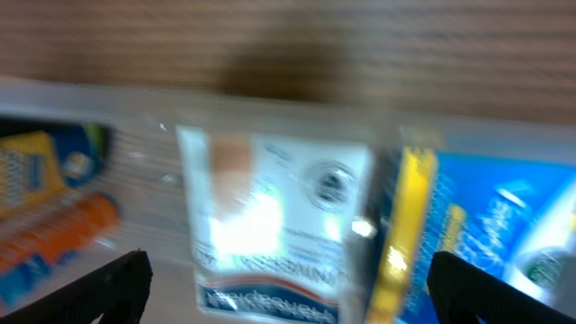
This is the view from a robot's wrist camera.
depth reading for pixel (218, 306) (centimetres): 15
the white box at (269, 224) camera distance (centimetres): 13
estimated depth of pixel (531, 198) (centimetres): 11
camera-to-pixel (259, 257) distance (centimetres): 13
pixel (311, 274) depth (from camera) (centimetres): 13
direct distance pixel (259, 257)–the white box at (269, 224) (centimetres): 2
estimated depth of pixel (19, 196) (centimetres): 12
